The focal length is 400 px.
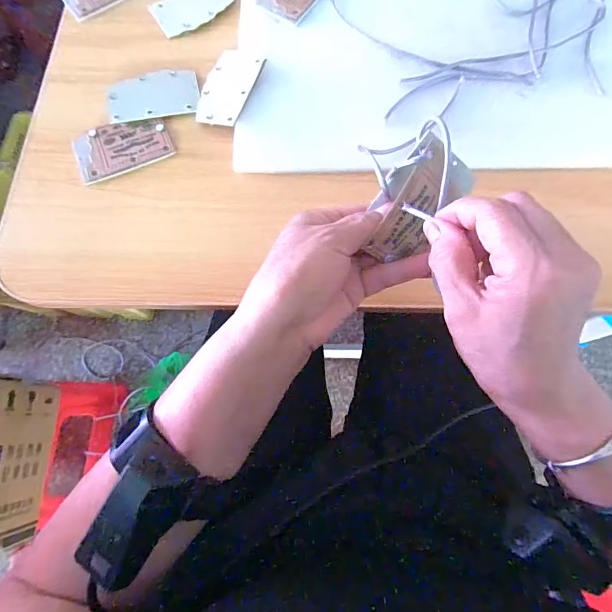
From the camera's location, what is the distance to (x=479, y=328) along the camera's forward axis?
20.1 cm

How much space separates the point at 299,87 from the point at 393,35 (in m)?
0.115

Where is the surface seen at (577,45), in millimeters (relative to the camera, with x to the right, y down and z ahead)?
(266, -255, 374)

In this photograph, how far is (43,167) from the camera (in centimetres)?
35.6

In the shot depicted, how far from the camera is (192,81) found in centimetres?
38.5

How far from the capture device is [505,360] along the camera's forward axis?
199 millimetres

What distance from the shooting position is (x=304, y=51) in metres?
0.372

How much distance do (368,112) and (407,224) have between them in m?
0.165

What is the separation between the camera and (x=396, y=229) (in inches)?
10.00

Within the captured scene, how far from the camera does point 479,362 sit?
20.9 centimetres

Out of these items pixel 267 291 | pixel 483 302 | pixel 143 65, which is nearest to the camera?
pixel 483 302

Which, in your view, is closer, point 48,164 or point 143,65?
point 48,164

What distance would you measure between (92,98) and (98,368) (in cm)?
80.9

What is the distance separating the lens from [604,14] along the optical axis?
1.267 ft

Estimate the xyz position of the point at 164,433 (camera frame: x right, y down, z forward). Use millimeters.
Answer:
(-81, 73, 233)

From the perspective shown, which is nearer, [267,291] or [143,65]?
[267,291]

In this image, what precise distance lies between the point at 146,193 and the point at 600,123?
1.373ft

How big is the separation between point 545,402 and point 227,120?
0.331m

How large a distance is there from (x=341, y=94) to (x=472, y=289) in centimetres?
25.4

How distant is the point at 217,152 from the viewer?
363 mm

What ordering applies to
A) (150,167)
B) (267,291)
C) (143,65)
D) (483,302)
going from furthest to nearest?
(143,65) > (150,167) > (267,291) > (483,302)

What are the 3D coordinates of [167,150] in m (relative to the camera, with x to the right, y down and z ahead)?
(-0.127, -0.144, 0.364)
